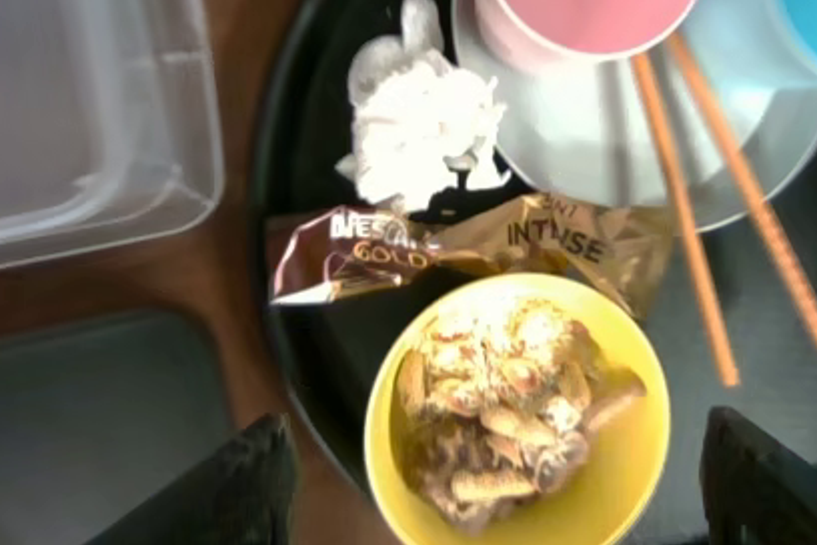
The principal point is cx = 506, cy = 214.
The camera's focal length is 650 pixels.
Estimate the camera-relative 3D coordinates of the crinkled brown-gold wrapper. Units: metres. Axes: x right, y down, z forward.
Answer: [-0.058, 0.015, 0.255]
